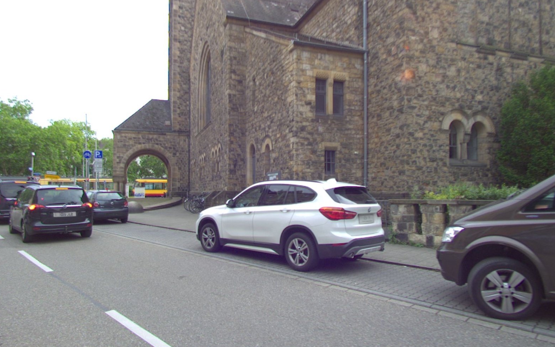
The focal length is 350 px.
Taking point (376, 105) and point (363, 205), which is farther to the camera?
point (376, 105)

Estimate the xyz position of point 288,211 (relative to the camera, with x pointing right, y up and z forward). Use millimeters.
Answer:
(188, -668, 6310)

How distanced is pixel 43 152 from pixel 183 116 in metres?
55.9

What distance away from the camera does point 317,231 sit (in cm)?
585

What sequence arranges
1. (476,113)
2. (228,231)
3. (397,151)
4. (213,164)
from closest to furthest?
(228,231), (397,151), (476,113), (213,164)

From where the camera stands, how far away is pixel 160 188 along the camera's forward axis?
6307 centimetres

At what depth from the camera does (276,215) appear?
654 centimetres

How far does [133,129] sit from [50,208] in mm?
25096

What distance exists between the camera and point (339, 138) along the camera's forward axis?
14.3 m

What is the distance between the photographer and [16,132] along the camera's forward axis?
7087 cm

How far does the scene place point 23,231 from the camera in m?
9.37

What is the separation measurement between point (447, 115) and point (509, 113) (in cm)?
209

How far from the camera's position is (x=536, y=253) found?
4081 mm

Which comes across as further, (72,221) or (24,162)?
(24,162)

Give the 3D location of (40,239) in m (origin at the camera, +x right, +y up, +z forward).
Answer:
(-6.82, -1.85, 9.65)

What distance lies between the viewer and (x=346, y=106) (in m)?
14.6

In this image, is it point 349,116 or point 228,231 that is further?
point 349,116

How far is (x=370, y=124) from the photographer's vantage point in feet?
47.6

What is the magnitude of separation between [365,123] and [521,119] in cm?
506

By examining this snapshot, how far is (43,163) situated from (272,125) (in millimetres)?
75466

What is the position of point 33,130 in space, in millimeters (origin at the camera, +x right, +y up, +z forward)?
(-52076, 8890, 72105)

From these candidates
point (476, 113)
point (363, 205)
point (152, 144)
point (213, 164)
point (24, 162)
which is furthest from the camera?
point (24, 162)

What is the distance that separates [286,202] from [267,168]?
33.9ft
